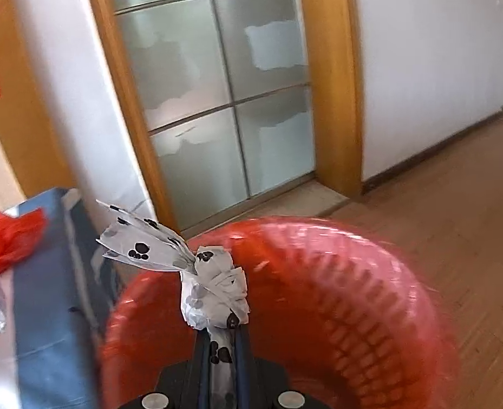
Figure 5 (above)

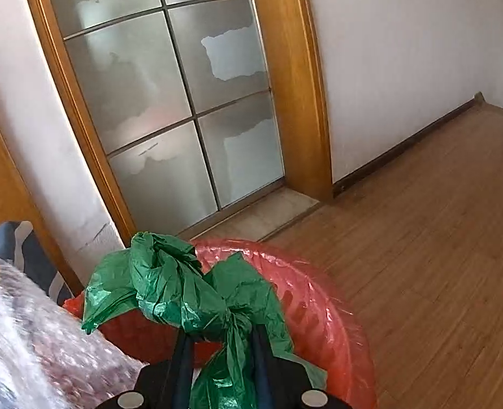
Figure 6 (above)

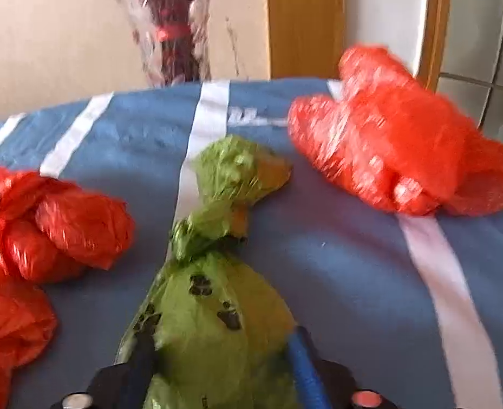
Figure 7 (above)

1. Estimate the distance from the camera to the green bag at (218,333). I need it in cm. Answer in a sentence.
The distance from the camera to the green bag at (218,333) is 11.1 centimeters.
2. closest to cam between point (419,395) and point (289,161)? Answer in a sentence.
Between point (419,395) and point (289,161), the one that comes first in depth is point (419,395).
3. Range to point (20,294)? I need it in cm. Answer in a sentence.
Point (20,294) sits 13.7 centimeters from the camera.
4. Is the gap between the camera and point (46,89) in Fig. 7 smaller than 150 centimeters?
Yes.
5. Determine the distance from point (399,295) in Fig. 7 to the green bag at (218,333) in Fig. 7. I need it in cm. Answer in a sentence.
The Euclidean distance from point (399,295) in Fig. 7 to the green bag at (218,333) in Fig. 7 measures 9.0 centimeters.
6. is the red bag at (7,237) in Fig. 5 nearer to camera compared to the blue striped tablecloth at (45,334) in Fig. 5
No.
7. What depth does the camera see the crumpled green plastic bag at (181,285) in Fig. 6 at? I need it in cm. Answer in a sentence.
In camera coordinates, the crumpled green plastic bag at (181,285) in Fig. 6 has a depth of 11.3 centimeters.
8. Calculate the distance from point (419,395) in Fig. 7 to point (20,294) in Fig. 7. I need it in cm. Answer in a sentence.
Point (419,395) in Fig. 7 and point (20,294) in Fig. 7 sit about 19.4 centimeters from each other.
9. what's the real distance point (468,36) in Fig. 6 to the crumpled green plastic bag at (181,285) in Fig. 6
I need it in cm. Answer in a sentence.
The distance of point (468,36) in Fig. 6 from the crumpled green plastic bag at (181,285) in Fig. 6 is about 337.8 centimeters.
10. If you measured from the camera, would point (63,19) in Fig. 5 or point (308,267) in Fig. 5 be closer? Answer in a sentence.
Comparing how far point (63,19) in Fig. 5 and point (308,267) in Fig. 5 are from the camera, the nearer is point (308,267) in Fig. 5.
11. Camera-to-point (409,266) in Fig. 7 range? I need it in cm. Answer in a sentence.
Point (409,266) in Fig. 7 sits 15.7 centimeters from the camera.
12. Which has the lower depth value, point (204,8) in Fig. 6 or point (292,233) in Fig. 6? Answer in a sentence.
Weighing point (204,8) in Fig. 6 against point (292,233) in Fig. 6 for camera distance, the nearer is point (204,8) in Fig. 6.
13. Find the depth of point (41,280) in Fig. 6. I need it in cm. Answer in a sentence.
Looking through the camera, point (41,280) in Fig. 6 is about 47.9 centimeters away.
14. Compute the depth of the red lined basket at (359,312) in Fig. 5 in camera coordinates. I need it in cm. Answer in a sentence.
From the lens, the red lined basket at (359,312) in Fig. 5 is about 33.3 centimeters away.
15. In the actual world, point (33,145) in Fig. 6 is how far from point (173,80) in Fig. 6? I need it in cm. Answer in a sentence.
The direct distance between point (33,145) in Fig. 6 and point (173,80) in Fig. 6 works out to 67.4 centimeters.
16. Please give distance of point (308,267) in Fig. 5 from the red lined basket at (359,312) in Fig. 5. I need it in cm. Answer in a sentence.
Going straight from point (308,267) in Fig. 5 to the red lined basket at (359,312) in Fig. 5 covers 7.5 centimeters.
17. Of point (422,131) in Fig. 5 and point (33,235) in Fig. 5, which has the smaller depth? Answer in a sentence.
Between point (422,131) in Fig. 5 and point (33,235) in Fig. 5, the one more in the foreground is point (33,235) in Fig. 5.
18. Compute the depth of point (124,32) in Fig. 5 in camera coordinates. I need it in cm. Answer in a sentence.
Along the camera's viewing axis, point (124,32) in Fig. 5 is 105.4 centimeters out.
